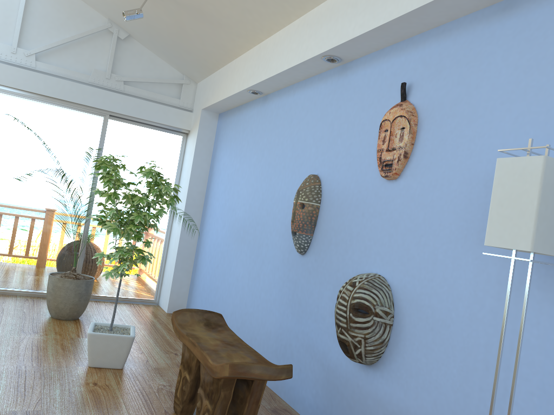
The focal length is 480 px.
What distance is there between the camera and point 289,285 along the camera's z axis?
3.26m

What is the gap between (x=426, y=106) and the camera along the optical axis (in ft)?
7.71

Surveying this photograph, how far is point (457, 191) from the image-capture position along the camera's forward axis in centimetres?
209

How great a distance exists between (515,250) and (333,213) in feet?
4.70

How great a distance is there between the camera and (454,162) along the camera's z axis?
213 centimetres

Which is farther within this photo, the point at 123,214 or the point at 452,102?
the point at 123,214

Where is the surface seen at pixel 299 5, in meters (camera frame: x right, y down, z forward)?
(0.15, -1.35, 3.20)

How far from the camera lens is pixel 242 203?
13.9ft

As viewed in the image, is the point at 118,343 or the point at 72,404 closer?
the point at 72,404

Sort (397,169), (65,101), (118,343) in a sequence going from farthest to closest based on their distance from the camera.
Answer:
(65,101)
(118,343)
(397,169)

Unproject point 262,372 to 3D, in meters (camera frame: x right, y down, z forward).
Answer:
(-0.06, 0.70, 2.04)

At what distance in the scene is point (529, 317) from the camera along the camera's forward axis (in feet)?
5.58

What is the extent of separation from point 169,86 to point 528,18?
4.16m

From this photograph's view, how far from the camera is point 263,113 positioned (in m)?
4.14

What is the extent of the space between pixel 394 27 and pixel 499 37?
58 centimetres

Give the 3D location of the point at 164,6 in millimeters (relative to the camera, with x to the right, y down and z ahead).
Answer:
(-979, -1749, 4164)

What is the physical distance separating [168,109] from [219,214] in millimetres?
1441

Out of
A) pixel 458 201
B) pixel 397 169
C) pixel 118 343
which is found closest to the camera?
pixel 458 201

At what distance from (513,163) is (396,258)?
901 mm

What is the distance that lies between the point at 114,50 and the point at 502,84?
4.22m

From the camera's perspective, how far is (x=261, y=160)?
13.2 feet

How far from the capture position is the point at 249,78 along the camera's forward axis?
4.01 m
